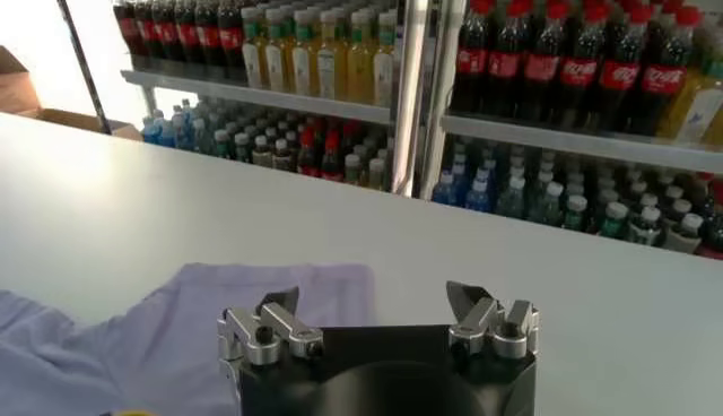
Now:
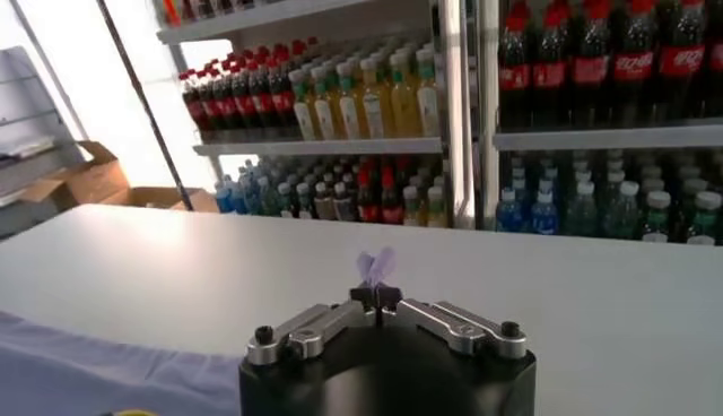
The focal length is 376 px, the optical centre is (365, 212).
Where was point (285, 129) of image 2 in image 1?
[230, 71]
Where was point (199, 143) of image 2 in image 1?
[129, 68]
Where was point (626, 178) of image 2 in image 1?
[554, 179]
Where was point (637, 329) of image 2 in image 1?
[539, 309]
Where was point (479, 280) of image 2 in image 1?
[401, 248]
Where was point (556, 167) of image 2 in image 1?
[495, 159]
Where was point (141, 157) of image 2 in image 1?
[57, 74]
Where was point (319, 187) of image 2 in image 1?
[259, 140]
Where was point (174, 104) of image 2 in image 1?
[103, 17]
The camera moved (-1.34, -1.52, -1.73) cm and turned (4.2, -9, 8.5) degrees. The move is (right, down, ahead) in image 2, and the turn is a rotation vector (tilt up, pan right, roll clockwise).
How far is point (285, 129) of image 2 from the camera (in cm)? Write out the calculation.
Same point in image 1: (230, 71)
Lens distortion: small
With the camera's turn undone = (230, 71) rotated by (-4.2, 9, -8.5) degrees = (280, 123)
Disparity in y = 123 - 129 = -6 px, too small to triangulate
Depth ≈ 110.7 cm
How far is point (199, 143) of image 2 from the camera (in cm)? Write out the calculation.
Same point in image 1: (129, 68)
Lens distortion: small
With the camera's turn undone = (129, 68) rotated by (-4.2, 9, -8.5) degrees = (194, 137)
Disparity in y = 137 - 143 = -6 px, too small to triangulate
Depth ≈ 127.5 cm
